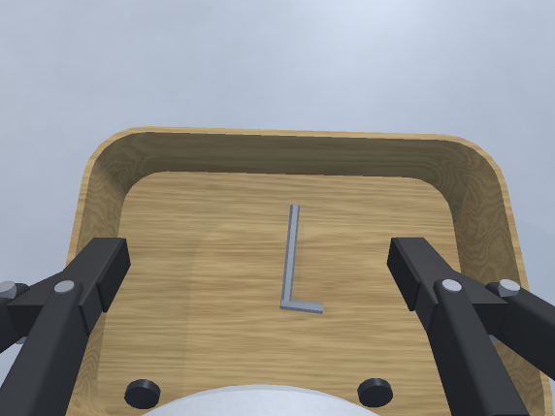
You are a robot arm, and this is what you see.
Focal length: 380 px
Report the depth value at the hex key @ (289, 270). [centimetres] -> 23.4 cm
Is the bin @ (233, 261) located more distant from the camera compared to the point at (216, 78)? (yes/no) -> no
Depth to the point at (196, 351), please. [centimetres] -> 22.1 cm
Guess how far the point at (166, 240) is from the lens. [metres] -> 0.240 m
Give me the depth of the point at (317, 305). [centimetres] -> 22.8 cm
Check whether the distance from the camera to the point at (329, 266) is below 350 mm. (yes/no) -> yes
